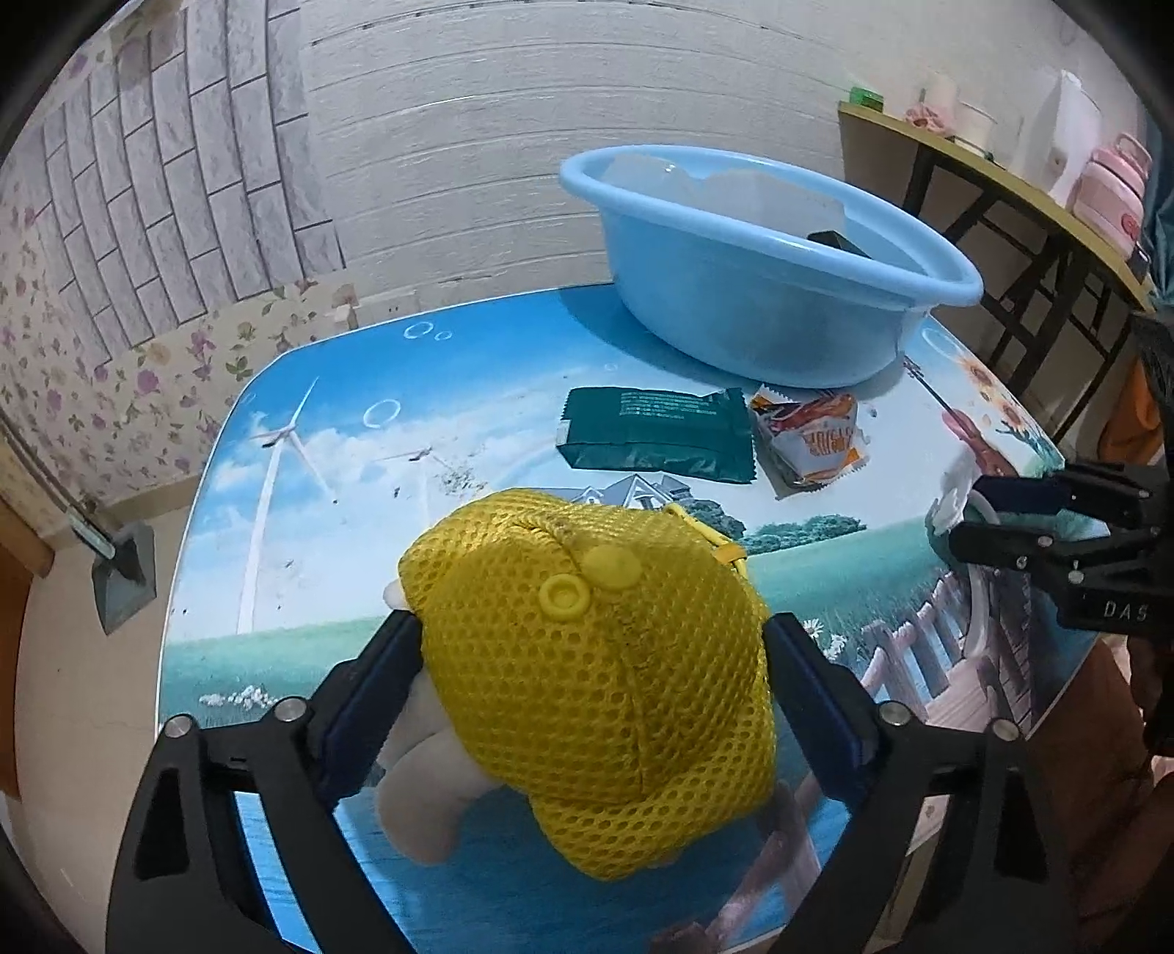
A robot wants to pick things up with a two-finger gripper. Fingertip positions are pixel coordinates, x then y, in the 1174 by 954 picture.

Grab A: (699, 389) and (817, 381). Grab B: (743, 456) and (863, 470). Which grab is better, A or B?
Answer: B

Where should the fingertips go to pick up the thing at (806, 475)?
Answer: [[738, 442], [855, 443]]

